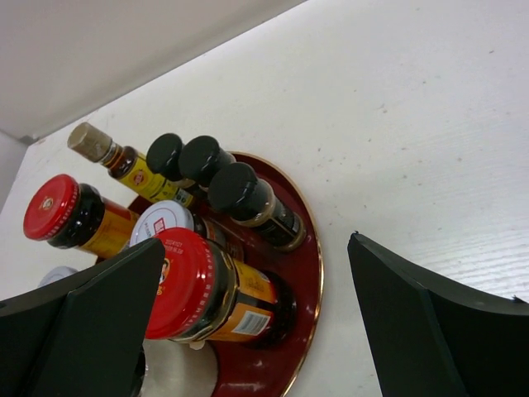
1. Find a slim yellow bottle and give the pixel.
(136, 174)
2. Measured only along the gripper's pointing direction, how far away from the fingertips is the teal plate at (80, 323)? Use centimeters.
no teal plate visible
3. Find the round red tray and give the pixel.
(307, 265)
